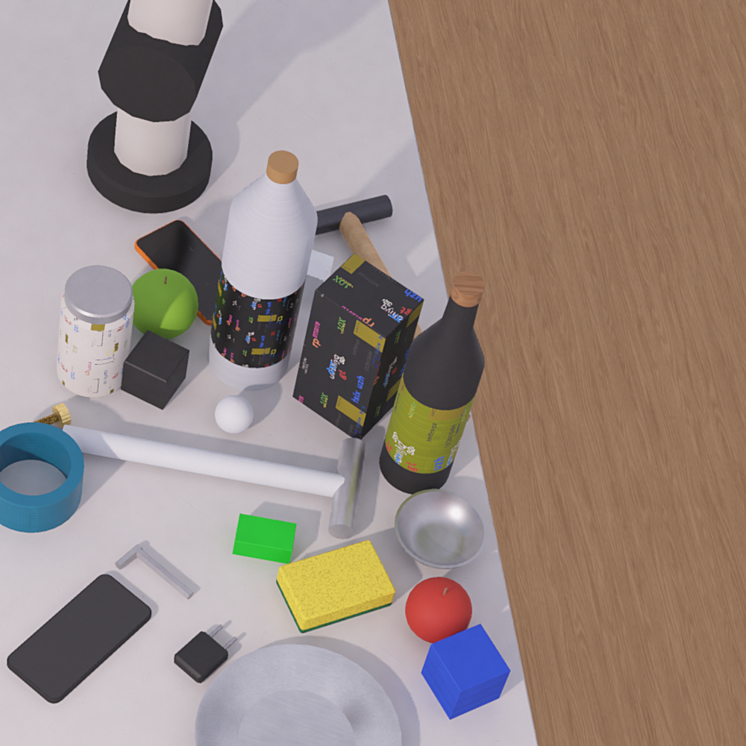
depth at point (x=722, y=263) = 3.70 m
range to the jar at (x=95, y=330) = 2.13 m
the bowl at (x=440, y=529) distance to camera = 2.18 m
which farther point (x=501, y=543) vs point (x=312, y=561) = Point (x=501, y=543)
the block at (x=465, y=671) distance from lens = 2.02 m
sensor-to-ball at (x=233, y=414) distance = 2.19 m
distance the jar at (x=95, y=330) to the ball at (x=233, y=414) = 0.17 m
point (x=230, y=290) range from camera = 2.15 m
